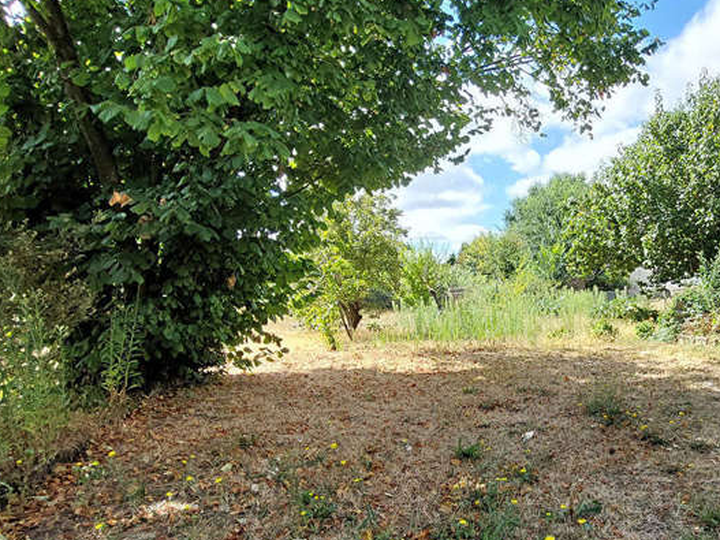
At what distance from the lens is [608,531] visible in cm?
239

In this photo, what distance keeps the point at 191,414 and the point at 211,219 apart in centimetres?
161

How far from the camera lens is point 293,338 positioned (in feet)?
37.8

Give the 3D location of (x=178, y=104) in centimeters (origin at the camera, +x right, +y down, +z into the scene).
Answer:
(-108, -103, 407)

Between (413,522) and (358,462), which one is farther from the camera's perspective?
(358,462)

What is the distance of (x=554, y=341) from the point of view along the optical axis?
28.9ft

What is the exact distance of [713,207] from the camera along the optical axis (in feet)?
34.7

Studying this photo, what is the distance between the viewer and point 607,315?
9998mm

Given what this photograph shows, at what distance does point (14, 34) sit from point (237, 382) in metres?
3.48

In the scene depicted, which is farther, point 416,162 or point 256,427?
point 416,162

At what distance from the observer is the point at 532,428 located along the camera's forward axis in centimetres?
396

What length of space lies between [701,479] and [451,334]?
262 inches

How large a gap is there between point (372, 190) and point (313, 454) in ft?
9.21

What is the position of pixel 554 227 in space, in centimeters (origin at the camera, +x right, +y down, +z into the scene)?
(1318, -279, 3549)

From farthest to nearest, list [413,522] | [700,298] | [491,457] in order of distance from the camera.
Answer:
[700,298]
[491,457]
[413,522]

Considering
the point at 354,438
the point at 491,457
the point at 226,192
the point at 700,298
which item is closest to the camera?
the point at 491,457

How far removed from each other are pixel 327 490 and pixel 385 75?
3502 mm

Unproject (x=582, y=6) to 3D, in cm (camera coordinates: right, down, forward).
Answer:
(189, -219, 451)

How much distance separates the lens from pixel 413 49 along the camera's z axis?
4611mm

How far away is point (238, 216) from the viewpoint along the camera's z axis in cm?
528

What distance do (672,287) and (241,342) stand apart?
906 centimetres

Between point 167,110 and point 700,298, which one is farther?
point 700,298

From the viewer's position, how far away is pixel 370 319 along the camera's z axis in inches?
461
